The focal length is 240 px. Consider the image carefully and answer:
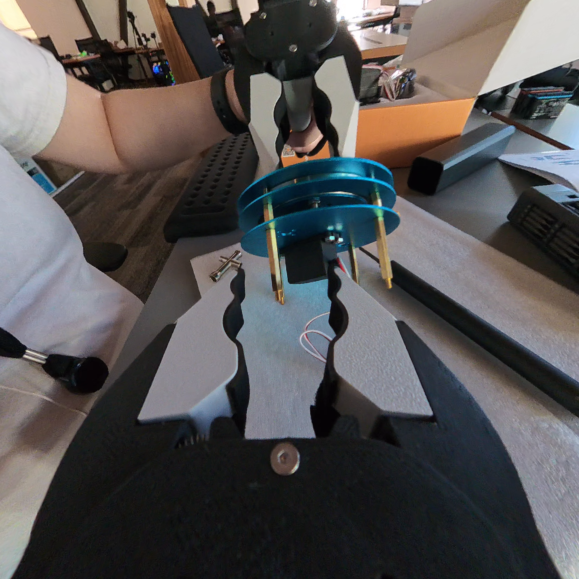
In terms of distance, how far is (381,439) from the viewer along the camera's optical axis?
0.065 metres

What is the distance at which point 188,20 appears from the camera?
1.430 meters

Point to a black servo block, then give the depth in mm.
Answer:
(305, 263), 176 mm

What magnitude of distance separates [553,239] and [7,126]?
0.540 meters

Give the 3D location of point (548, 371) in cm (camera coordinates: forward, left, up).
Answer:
(14.7, -15.7, -5.0)

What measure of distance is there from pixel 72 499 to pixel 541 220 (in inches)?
14.42

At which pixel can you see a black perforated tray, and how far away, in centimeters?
[216, 185], 35.9 centimeters

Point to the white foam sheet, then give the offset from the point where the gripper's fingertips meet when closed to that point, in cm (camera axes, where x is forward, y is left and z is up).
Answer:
[275, 344], offset (4.3, 0.9, -5.8)

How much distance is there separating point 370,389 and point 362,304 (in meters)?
0.040

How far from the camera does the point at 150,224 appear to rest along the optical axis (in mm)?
1718

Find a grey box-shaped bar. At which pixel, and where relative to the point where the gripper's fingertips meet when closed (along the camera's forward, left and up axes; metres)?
[460,158], offset (0.159, -0.221, 0.155)

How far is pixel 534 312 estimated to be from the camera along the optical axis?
194mm

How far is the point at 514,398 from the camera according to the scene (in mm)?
153

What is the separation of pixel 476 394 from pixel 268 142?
0.735ft

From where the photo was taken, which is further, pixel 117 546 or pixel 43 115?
pixel 43 115

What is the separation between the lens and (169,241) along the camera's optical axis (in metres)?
0.317

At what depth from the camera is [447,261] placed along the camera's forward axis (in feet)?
0.788

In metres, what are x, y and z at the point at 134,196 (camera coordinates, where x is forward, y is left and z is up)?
(2.052, 1.305, 0.783)

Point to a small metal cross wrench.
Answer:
(226,265)

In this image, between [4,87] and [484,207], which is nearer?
[4,87]

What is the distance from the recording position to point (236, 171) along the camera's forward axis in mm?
386

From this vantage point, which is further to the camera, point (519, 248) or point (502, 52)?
point (502, 52)

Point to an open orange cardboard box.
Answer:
[413,125]
